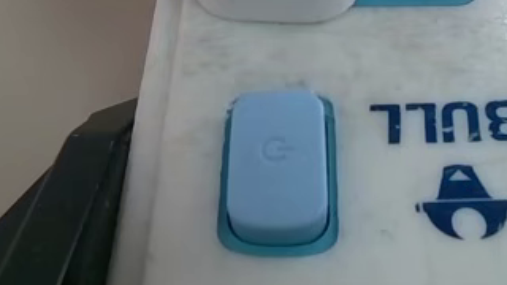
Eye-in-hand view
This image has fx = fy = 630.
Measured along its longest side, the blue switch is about 1.9cm.
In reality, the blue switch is 1.3cm wide.
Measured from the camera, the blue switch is 6.8cm away.
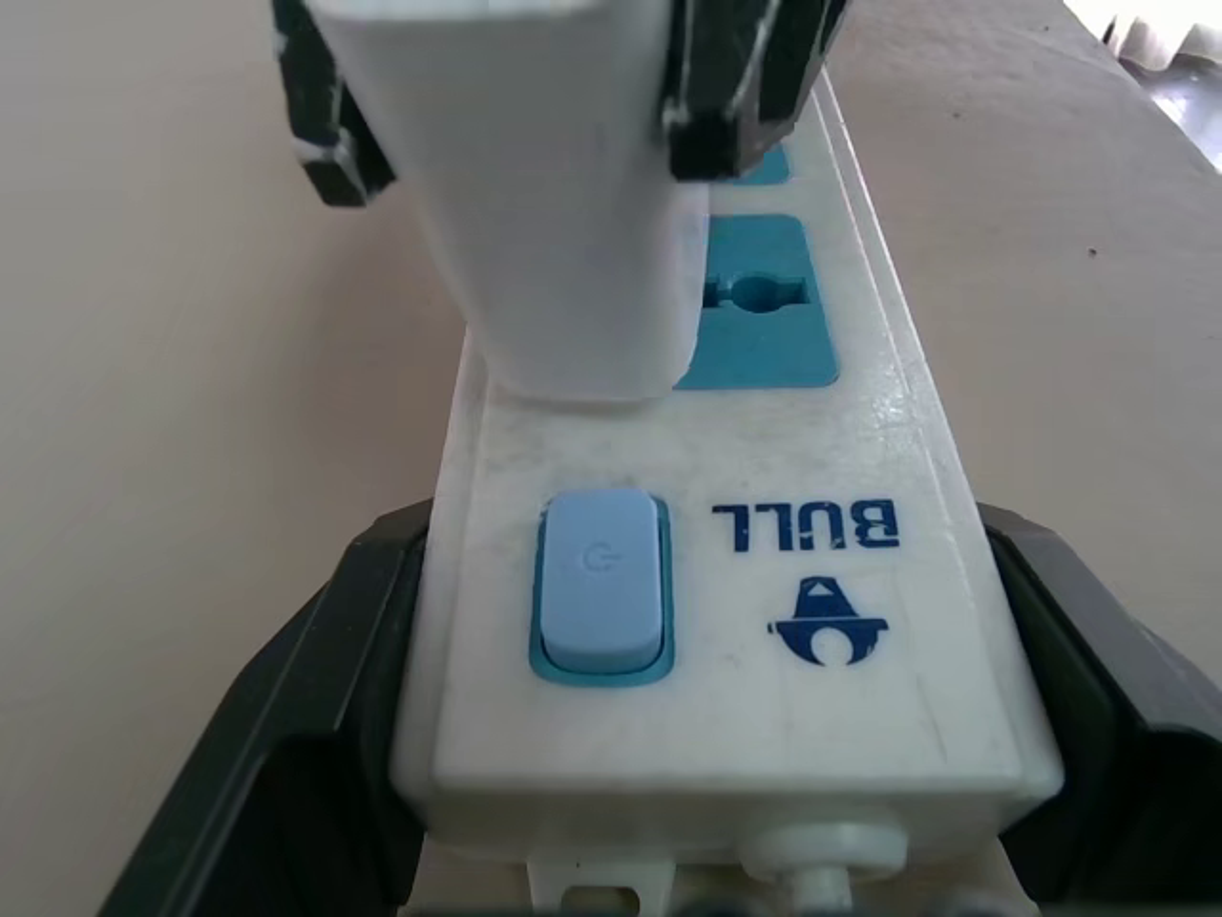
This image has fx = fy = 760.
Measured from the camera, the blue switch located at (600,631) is 6.8cm away.
